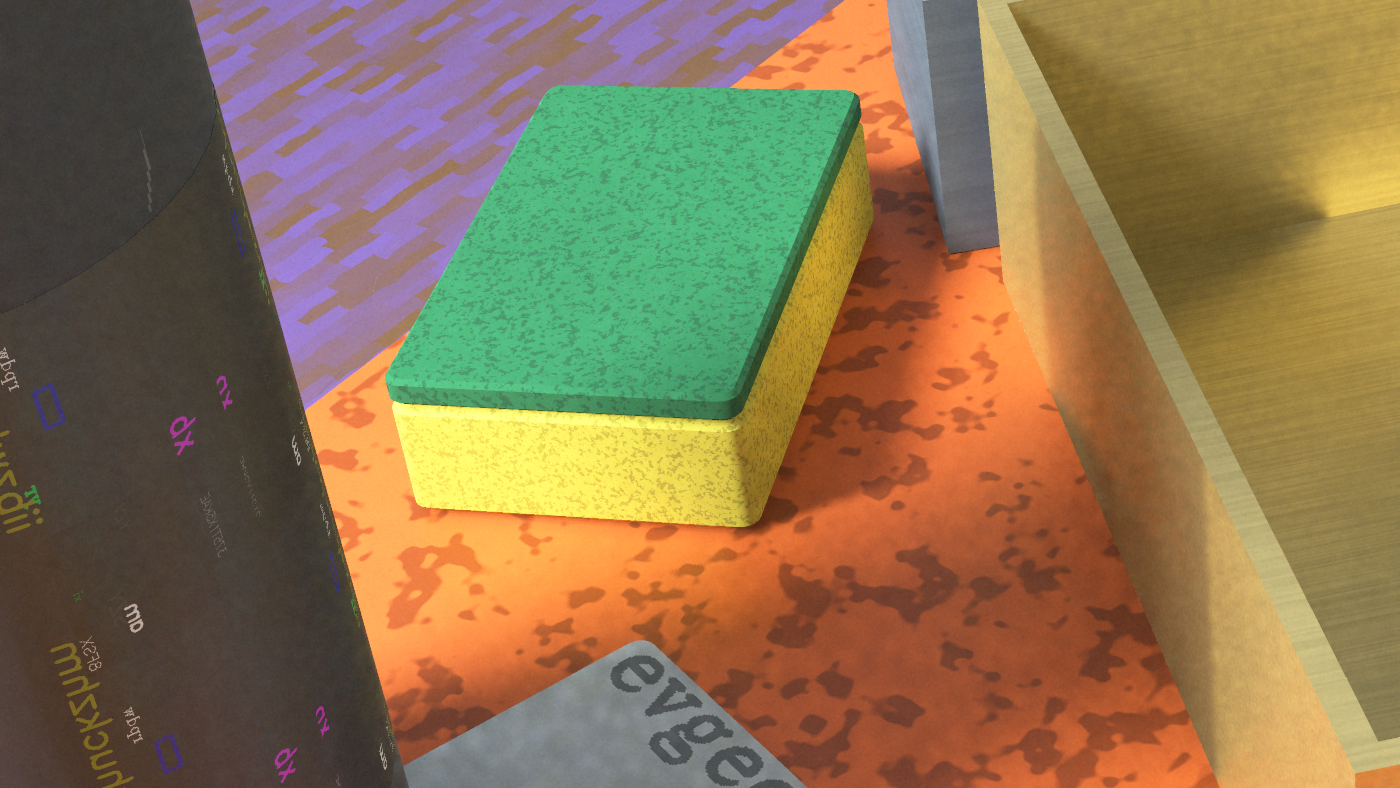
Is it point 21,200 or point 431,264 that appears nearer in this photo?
point 21,200

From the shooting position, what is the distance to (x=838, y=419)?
1.821 ft

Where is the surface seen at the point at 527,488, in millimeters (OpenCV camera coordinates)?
(-33, 18, 537)

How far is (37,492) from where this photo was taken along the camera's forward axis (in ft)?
1.153

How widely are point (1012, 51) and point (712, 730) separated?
0.139m

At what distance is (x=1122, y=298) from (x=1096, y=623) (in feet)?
0.219

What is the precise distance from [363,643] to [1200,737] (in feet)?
0.467

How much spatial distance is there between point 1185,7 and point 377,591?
191mm

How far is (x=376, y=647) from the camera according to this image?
1.704 feet

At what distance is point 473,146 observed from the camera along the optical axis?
2015 millimetres

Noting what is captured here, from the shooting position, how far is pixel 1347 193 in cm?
57.9

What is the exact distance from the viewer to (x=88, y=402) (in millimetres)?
350

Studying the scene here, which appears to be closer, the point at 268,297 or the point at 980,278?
the point at 268,297

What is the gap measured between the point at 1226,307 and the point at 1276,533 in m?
0.070

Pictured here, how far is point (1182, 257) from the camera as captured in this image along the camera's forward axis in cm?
57.7

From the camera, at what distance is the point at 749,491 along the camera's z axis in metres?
0.525

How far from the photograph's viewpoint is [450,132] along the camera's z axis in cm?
203.5

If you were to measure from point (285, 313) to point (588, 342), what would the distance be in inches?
53.92

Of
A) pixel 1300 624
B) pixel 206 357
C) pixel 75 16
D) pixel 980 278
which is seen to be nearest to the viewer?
pixel 75 16

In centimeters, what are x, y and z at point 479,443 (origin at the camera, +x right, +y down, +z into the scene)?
(-4.1, 0.9, 53.3)

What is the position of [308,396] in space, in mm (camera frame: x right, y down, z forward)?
(-248, 2, 1796)

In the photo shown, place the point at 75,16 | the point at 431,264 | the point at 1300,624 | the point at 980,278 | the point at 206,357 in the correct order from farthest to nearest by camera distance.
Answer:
the point at 431,264
the point at 980,278
the point at 1300,624
the point at 206,357
the point at 75,16

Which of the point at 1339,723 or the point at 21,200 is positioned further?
the point at 1339,723
